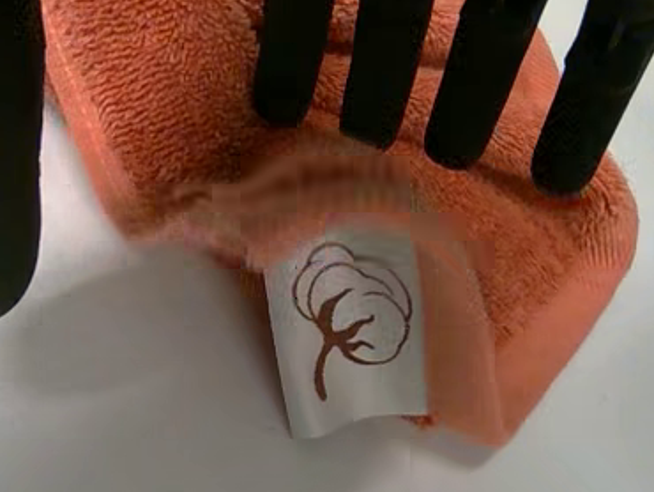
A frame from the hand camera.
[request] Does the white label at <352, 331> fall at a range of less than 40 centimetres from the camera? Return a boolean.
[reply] true
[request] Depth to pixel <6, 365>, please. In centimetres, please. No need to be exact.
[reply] 15 centimetres
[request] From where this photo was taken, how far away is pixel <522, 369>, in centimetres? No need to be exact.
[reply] 18 centimetres
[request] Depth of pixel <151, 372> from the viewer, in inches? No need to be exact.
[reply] 6 inches
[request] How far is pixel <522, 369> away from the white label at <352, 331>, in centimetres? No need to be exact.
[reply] 5 centimetres
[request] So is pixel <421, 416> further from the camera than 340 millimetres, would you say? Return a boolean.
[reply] false
